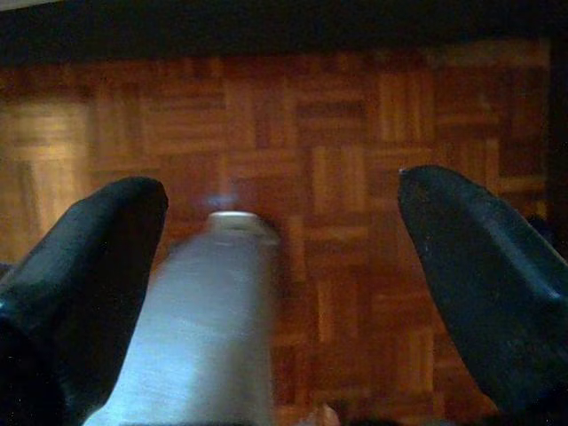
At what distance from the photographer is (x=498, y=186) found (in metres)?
0.69

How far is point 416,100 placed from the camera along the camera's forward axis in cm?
66.7

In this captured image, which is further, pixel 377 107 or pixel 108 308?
pixel 377 107

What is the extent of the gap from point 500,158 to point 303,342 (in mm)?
535

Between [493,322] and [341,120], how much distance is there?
63.7cm

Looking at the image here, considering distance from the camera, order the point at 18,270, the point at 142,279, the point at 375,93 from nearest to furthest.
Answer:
the point at 18,270
the point at 142,279
the point at 375,93

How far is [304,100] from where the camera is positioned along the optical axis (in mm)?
660

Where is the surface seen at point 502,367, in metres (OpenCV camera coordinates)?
(0.040, 0.029, 0.065)

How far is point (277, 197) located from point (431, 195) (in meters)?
0.60

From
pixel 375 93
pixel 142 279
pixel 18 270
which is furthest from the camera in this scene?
pixel 375 93

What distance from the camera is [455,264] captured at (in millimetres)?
76

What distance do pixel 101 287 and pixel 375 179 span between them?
2.180 feet

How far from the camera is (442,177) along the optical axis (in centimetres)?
8.5

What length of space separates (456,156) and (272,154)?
356 mm

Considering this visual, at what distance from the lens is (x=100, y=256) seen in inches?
2.51

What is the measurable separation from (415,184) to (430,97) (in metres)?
0.65

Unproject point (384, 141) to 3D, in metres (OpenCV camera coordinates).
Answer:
(0.194, -0.131, 0.680)

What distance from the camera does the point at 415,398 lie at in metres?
0.77

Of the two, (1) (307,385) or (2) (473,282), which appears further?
(1) (307,385)

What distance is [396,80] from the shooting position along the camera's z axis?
0.66 meters

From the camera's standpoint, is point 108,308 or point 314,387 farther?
point 314,387

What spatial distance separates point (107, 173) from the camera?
0.67m

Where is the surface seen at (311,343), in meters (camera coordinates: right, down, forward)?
(0.059, 0.280, 0.742)
